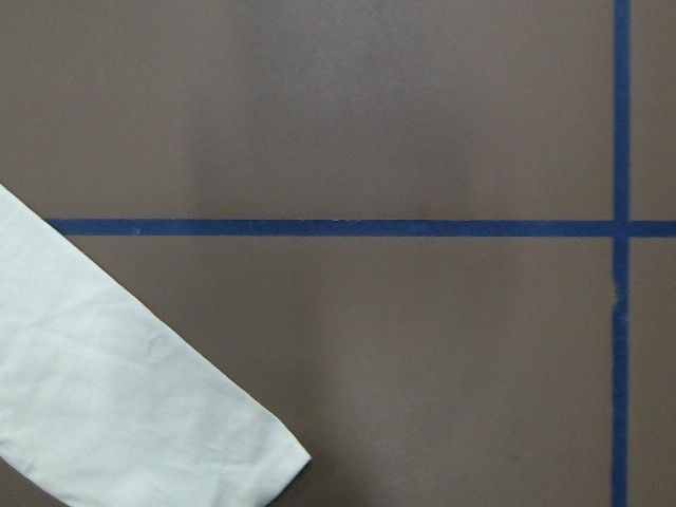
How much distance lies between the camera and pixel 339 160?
0.291m

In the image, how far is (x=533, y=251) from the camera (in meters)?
0.292

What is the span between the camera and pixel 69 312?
0.293 m

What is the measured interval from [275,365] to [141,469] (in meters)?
0.101

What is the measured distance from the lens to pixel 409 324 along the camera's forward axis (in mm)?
294

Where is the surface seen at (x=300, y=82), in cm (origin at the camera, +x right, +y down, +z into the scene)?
(-2.3, -10.1, 29.1)

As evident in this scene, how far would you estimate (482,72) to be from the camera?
0.950ft

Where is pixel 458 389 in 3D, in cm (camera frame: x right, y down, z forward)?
(7.2, 8.3, 29.5)

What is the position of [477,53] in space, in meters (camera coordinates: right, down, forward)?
(0.082, -0.118, 0.289)

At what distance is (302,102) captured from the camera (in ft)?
0.955

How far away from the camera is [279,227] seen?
0.293 metres

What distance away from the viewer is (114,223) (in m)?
0.293

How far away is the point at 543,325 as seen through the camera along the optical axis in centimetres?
29.3

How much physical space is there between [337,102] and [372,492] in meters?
0.236

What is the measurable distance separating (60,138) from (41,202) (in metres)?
0.040

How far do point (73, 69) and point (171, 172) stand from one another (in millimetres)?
85

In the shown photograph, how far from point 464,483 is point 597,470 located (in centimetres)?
8.1

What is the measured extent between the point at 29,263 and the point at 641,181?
369 millimetres
